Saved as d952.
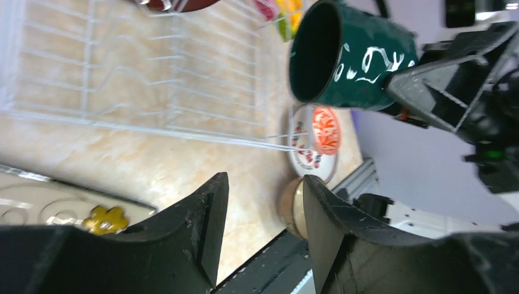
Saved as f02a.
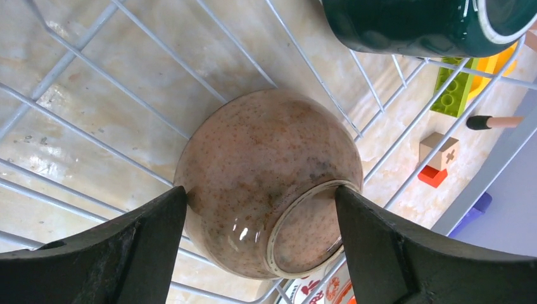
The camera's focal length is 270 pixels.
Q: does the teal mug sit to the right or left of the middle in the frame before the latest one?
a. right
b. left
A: a.
